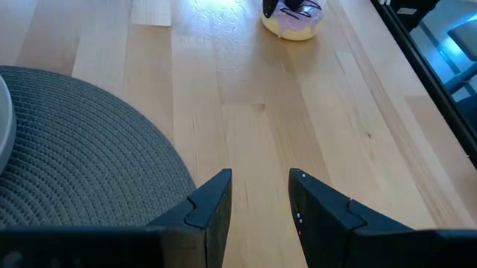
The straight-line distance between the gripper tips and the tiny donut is 249 millimeters.
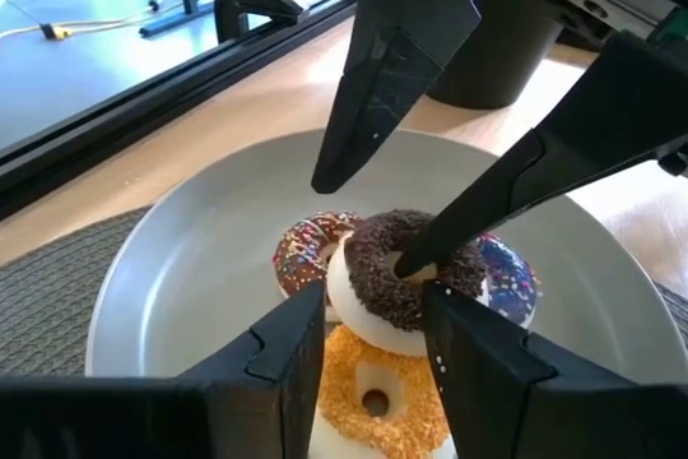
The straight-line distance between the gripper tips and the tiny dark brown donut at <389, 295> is 6 millimeters.
